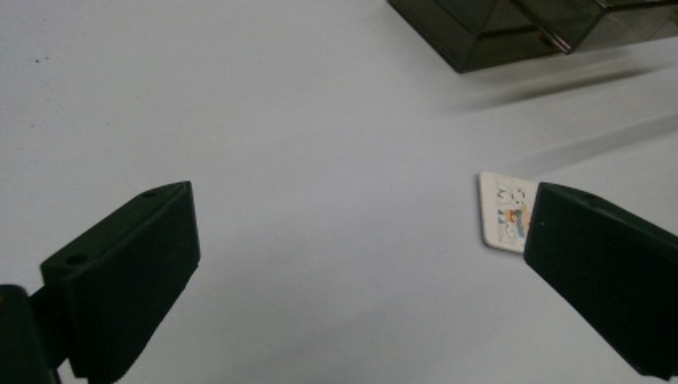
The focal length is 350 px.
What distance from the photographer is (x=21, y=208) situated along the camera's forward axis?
0.179 metres

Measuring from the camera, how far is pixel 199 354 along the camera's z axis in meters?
0.150

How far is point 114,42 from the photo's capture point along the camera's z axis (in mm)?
266

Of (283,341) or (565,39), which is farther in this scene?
(565,39)

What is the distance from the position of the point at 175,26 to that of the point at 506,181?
288 mm

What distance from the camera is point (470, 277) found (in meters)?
0.189

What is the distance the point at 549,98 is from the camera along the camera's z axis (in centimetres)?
29.9

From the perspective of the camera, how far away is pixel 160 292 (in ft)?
0.243

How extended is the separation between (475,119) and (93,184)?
0.263 m

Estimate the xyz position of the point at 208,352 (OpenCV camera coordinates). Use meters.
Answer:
(-0.057, 0.071, 0.151)

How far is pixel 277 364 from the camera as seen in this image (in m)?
0.152

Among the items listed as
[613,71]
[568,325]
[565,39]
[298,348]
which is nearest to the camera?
[298,348]

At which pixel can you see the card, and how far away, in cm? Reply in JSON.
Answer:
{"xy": [506, 213], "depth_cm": 21.4}

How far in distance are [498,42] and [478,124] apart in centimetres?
8.1

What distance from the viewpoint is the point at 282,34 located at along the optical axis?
0.303m

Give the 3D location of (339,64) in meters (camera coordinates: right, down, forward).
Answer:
(0.002, -0.106, 0.288)

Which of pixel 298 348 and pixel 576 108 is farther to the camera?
pixel 576 108

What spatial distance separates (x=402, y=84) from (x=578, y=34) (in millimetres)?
120
